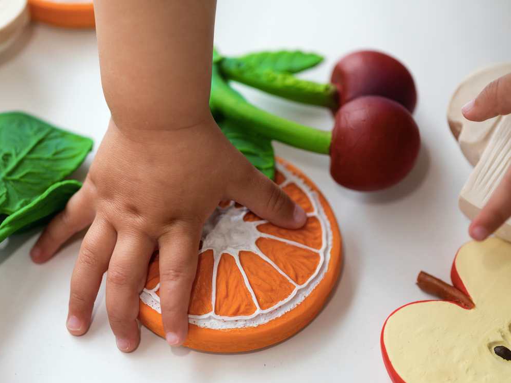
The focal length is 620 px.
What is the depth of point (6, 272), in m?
0.237
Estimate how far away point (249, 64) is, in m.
0.286
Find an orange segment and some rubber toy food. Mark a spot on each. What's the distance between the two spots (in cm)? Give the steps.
Orange segment: at (257, 274), depth: about 22.3 cm
Rubber toy food: at (358, 118), depth: about 24.3 cm
Offset across the image: about 7.2 cm
Depth offset = 24.3 - 22.3 = 2.0 cm
Total distance = sqrt(offset across the image^2 + depth offset^2) = sqrt(7.2^2 + 2.0^2) = 7.5 cm
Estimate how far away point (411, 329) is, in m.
0.216
